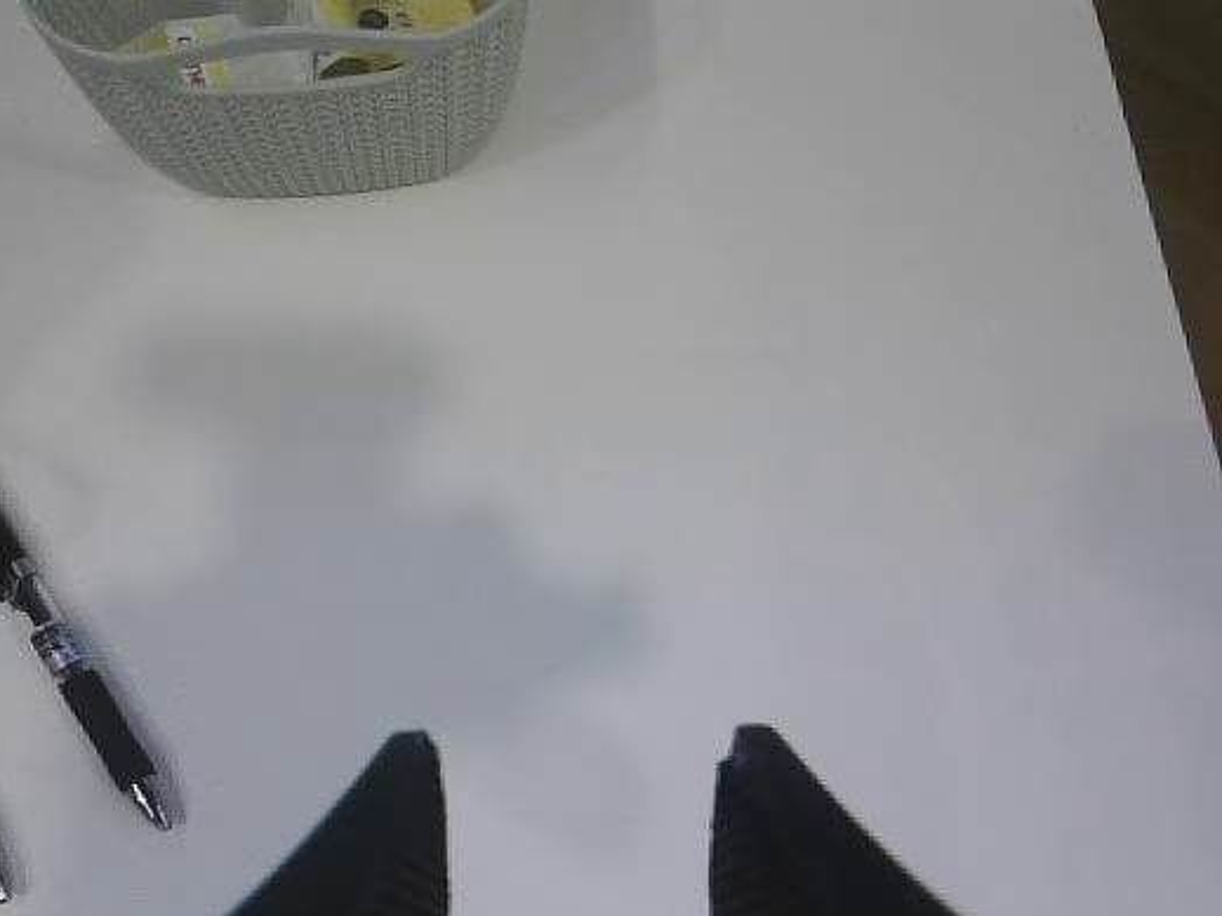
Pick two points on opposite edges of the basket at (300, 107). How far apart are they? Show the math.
Physical size ≈ 13.0 cm
Edge pixels: (88, 98), (509, 98)
Size in pixels = 509 - 88 = 421 px
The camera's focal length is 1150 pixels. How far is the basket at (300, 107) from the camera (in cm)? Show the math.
Depth = focal length * physical size / size in pixels = 1150 * 13.0 / 421 = 35.5 cm
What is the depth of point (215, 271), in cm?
40.5
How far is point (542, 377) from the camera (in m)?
0.399
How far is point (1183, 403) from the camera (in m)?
0.406
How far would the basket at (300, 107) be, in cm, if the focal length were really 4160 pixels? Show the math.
Depth = focal length * physical size / size in pixels = 4160 * 13.0 / 421 = 128.5 cm
